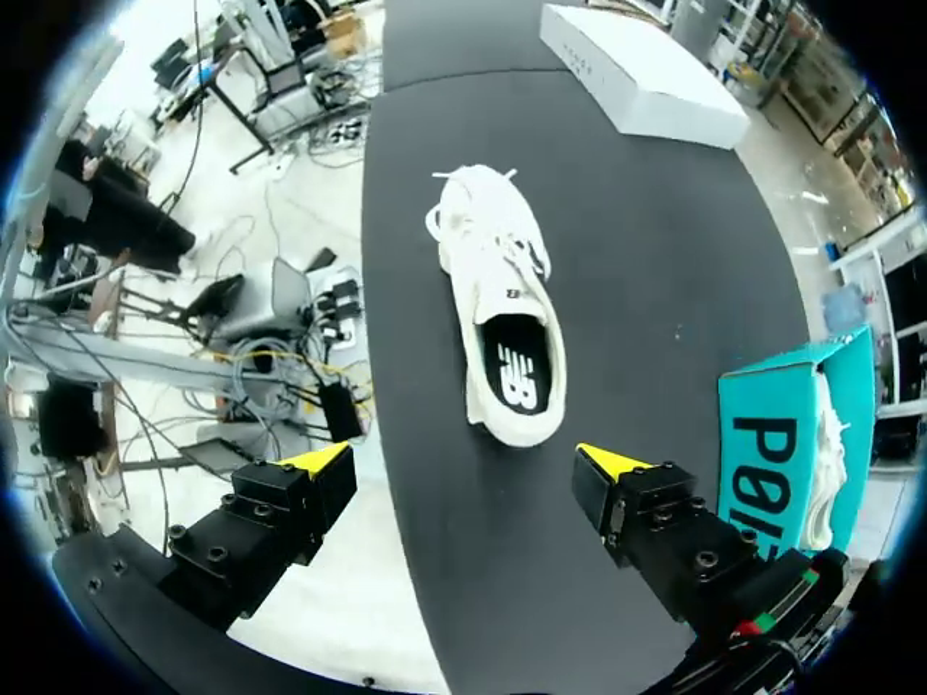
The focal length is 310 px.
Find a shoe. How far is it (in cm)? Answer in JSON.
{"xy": [484, 228], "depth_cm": 25.2}
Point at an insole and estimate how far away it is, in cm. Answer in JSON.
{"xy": [516, 355], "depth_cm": 27.1}
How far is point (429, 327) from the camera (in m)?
0.325
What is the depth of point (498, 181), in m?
0.285
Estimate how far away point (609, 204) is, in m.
0.335
